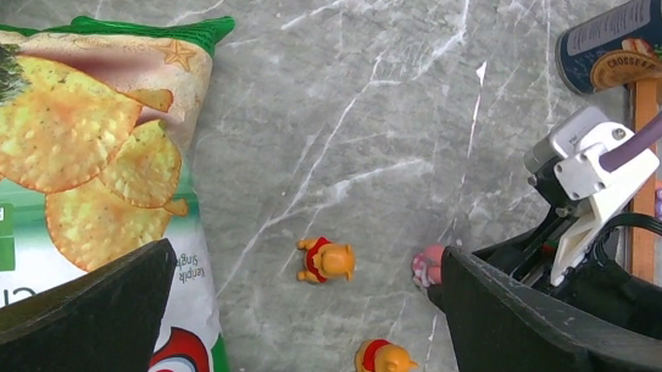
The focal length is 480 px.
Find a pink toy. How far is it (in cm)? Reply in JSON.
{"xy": [427, 264], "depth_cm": 39.0}
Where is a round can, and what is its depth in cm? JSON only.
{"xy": [657, 32], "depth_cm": 39.9}
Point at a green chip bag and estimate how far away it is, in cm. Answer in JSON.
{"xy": [66, 123], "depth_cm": 21.6}
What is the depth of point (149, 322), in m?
0.132
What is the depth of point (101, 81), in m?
0.225
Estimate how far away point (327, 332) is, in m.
0.353
